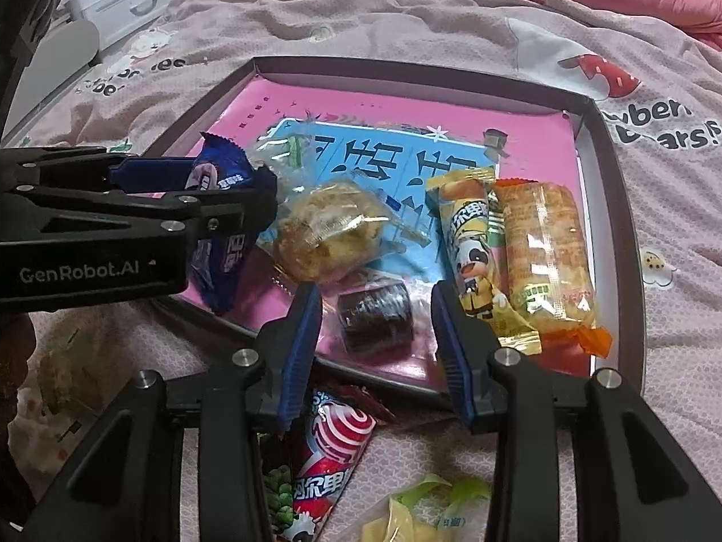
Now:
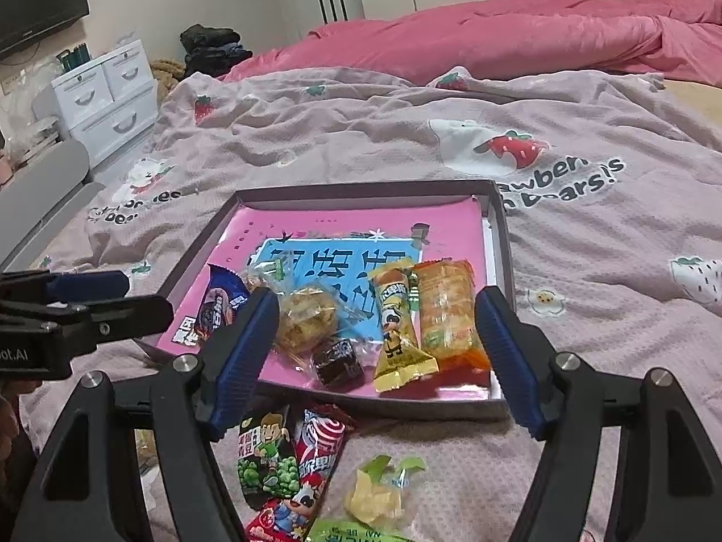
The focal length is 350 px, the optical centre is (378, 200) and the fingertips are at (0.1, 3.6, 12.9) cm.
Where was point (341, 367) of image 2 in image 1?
[386, 331]
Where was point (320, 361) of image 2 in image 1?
[351, 315]
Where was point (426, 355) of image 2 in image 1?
[525, 324]
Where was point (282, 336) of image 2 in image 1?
[297, 261]
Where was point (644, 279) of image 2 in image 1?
out of view
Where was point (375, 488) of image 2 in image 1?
[415, 529]
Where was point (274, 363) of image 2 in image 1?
[271, 296]
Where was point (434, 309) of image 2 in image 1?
[531, 250]
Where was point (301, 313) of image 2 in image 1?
[330, 223]
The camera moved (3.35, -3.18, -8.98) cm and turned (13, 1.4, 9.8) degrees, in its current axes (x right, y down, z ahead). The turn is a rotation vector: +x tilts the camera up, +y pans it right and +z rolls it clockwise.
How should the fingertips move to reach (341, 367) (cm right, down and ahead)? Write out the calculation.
Match in image 1: (386, 331)
Lens distortion: large, but it mostly cancels out here
Without the rotation = (386, 331) rotated by (-13, -1.4, -9.8) degrees = (410, 428)
Disparity in x = 410 - 341 = 69 px
Pixels from centre = 410 - 378 = 32 px
Depth = (focal length × move right - pixels from centre × move ahead) / disparity = (350 × 3.35 - 32 × (-8.98)) / 69 = (1172.5 - (-287.36)) / 69 = 1459.86 / 69 = 21.2 cm
Right of the camera ≈ -2.5 cm
Down from the camera ≈ 11.0 cm
Offset = (right, down, depth) - fingertips = (-2.5, 11.0, 21.2) - (0.1, 3.6, 12.9) = (-2.6, 7.4, 8.3) cm
Is that point where the fingertips would close? no
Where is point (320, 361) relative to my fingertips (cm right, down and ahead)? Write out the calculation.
Match in image 1: (351, 315)
Lens distortion: too large to triangulate
Depth ≈ 20.7 cm
Right of the camera ≈ -3.8 cm
Down from the camera ≈ 10.5 cm
Offset = (right, down, depth) - fingertips = (-3.8, 10.5, 20.7) - (0.1, 3.6, 12.9) = (-3.9, 6.9, 7.8) cm
Is that point where the fingertips would close? no
